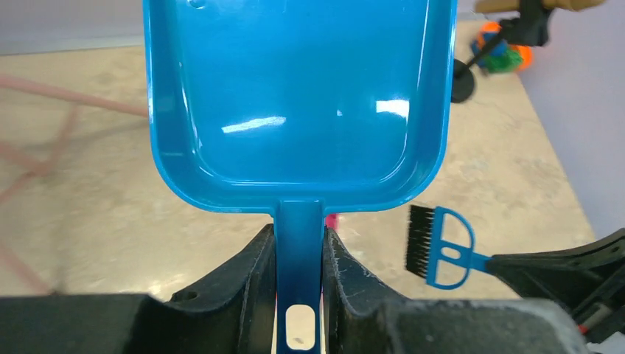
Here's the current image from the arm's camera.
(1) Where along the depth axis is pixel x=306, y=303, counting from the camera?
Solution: About 127 mm from the camera.
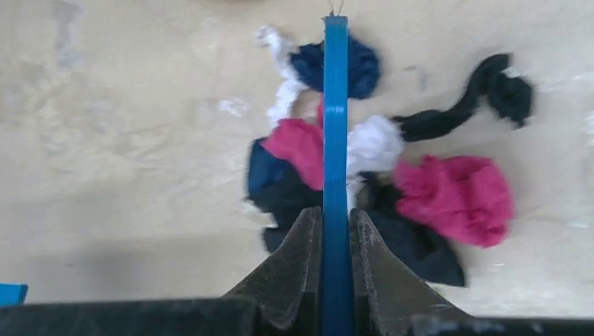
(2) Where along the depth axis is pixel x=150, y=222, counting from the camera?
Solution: About 389 mm from the camera.
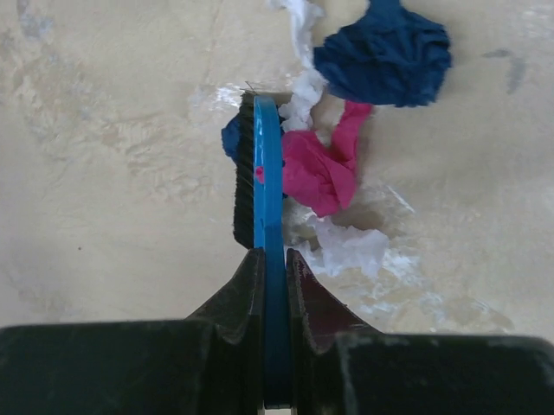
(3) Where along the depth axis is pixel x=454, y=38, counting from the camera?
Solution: About 161 mm from the camera.
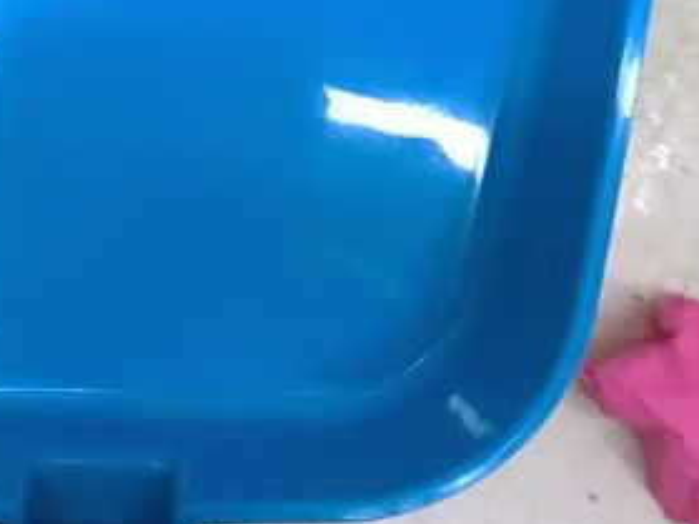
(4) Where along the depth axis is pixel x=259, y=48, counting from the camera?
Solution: About 138 mm from the camera.
